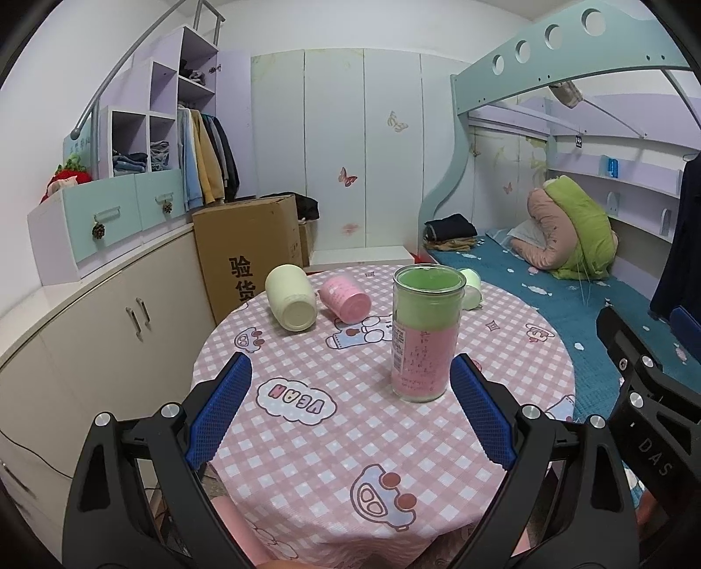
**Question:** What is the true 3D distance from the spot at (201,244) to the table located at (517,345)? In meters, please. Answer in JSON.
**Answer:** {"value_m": 1.23}

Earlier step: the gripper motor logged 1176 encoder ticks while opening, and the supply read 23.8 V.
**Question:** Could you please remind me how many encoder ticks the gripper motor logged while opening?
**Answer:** 1176 ticks

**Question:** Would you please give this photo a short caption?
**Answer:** Cups on a checkered table in a bedroom

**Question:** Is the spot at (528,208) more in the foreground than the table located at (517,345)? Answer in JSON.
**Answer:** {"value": false}

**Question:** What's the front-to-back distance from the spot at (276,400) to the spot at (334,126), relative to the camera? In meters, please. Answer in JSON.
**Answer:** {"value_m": 1.27}

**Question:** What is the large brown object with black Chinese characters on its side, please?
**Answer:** A cardboard box

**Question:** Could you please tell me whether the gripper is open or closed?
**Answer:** Open

